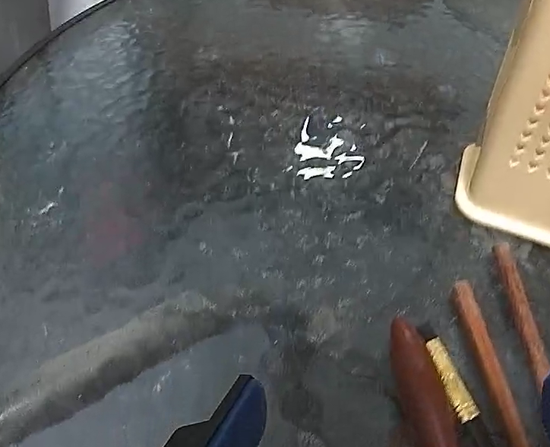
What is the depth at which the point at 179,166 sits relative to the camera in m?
0.23

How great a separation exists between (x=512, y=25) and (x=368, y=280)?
37.5cm

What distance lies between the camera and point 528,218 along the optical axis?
193mm

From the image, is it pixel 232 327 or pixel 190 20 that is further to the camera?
pixel 190 20

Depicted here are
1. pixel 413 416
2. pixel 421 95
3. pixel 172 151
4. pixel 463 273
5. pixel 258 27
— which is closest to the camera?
pixel 413 416

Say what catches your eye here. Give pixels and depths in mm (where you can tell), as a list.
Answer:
- round glass table (142,198)
- gold-banded black chopstick (453,382): 142 mm
- wooden-handled spoon (430,427): 130 mm

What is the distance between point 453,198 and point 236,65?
0.561 feet

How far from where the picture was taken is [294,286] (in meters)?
0.18

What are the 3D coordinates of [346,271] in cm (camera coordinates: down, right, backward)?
(2.0, 2.9, -18.8)

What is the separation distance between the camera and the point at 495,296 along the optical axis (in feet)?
0.58

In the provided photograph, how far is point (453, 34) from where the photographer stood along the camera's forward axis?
36.5cm

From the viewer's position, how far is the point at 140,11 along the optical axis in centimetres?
37.2

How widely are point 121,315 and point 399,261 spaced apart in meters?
0.12

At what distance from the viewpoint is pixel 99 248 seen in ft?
0.64

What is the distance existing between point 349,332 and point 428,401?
0.04 metres

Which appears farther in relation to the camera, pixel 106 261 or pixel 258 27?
pixel 258 27

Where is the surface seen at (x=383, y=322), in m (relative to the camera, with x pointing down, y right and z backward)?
(0.038, 0.040, -0.171)

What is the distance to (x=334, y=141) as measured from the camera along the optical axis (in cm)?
24.6
